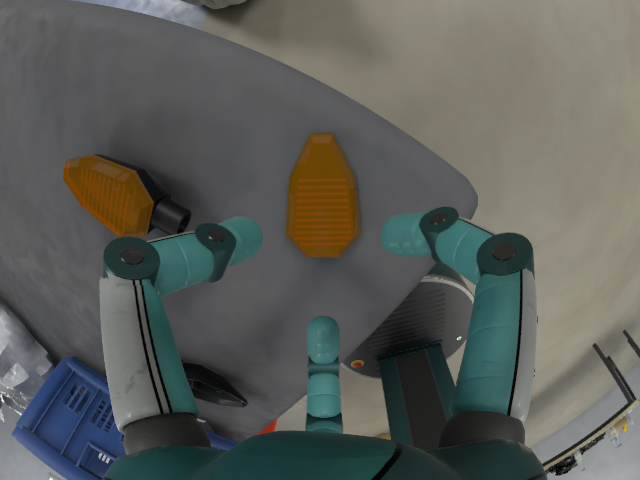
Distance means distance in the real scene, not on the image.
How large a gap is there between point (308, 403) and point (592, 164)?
4.718 feet

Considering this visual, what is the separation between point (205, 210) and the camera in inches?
6.52

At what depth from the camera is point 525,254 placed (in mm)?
64

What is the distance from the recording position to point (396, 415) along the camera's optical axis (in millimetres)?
710

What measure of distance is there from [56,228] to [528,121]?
119.6 cm

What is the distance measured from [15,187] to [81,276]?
0.117 metres

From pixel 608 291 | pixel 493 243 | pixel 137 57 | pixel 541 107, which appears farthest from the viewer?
pixel 608 291

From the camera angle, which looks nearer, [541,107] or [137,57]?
[137,57]

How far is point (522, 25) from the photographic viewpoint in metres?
0.558

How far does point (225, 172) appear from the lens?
15.4 centimetres

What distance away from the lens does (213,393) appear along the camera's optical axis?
0.843 feet

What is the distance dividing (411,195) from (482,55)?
0.863 metres

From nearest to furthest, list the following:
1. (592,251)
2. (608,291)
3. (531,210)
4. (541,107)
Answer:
(541,107) → (531,210) → (592,251) → (608,291)

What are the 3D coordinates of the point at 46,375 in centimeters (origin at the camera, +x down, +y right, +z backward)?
(22.0, -44.4, -25.5)

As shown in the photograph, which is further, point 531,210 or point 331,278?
point 531,210

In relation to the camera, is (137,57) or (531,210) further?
(531,210)

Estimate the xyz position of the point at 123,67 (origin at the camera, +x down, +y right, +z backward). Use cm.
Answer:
(-10.5, -11.9, -11.6)

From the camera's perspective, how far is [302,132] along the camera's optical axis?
0.469 ft

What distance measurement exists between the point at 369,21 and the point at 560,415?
203.81 inches

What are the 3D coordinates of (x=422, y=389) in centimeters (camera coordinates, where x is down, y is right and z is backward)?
(47.6, 32.6, -75.8)

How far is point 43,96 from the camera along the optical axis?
0.376 feet

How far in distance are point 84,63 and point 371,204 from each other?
0.709 ft

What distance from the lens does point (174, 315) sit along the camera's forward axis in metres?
0.214
